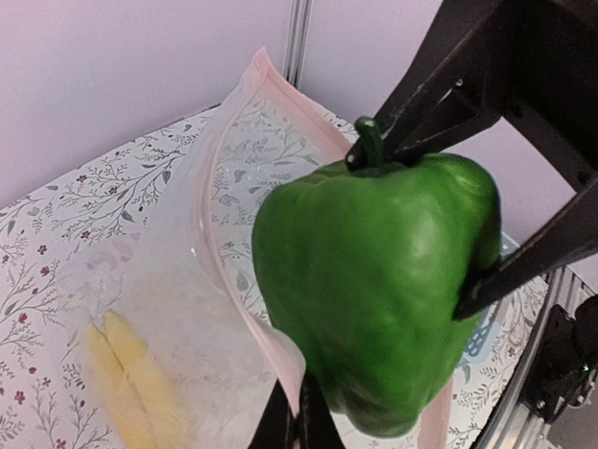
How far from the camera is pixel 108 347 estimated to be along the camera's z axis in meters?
0.29

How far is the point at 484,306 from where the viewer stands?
0.227 ft

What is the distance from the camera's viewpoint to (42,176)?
443 millimetres

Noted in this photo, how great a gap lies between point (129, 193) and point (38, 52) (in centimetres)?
26.5

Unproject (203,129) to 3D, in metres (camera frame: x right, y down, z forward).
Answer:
(-0.170, -0.171, 0.553)

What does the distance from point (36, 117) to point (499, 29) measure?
56.8cm

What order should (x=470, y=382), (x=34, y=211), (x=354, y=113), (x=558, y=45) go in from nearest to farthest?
(x=558, y=45) → (x=470, y=382) → (x=34, y=211) → (x=354, y=113)

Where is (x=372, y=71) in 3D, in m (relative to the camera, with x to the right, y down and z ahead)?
(0.150, -0.309, 0.603)

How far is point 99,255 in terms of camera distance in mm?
378

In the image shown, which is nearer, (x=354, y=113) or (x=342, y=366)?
(x=342, y=366)

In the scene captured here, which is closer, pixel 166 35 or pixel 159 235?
pixel 159 235

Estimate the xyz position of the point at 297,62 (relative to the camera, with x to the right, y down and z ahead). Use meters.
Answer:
(-0.004, -0.387, 0.721)

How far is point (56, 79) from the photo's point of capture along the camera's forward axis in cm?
36.7

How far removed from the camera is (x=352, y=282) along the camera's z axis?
7.0 centimetres

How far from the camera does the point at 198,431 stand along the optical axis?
10.71 inches

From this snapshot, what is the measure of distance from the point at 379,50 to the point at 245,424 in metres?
0.65

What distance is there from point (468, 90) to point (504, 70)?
1.6 centimetres

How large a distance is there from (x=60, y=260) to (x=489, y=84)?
1.613ft

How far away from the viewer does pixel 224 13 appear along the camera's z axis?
1.685 ft

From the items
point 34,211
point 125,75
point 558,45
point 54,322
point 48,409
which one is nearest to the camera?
point 558,45

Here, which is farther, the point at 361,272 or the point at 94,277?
the point at 94,277

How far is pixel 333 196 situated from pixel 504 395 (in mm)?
441

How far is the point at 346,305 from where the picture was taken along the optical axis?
72mm
